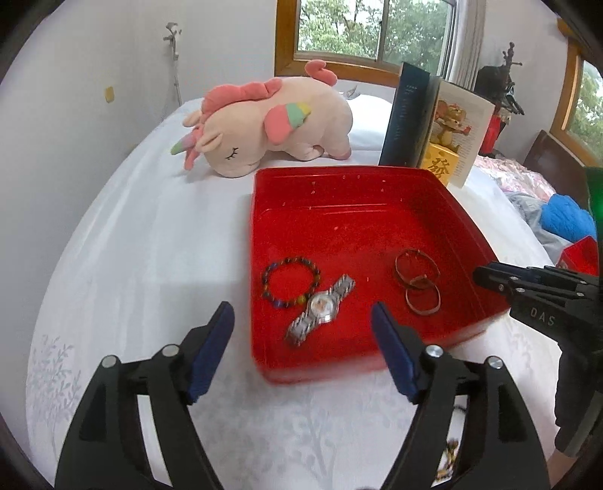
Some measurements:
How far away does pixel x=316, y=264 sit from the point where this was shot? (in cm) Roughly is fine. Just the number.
26

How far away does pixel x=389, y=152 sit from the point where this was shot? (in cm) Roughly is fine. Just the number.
34

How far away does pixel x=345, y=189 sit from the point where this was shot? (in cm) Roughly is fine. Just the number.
31

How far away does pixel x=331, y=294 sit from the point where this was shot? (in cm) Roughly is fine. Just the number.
23

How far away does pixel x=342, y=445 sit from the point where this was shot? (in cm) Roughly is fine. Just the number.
14

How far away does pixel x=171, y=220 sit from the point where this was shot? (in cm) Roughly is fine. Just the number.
30

